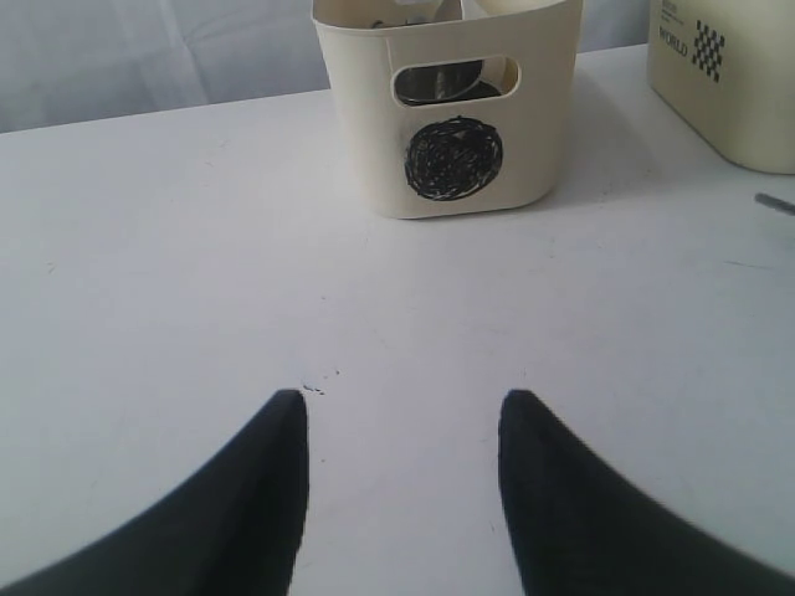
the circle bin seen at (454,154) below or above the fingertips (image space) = above
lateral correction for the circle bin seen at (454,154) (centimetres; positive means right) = +3.7
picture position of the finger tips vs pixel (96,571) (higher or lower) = higher
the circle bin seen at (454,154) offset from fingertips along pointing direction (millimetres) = 307
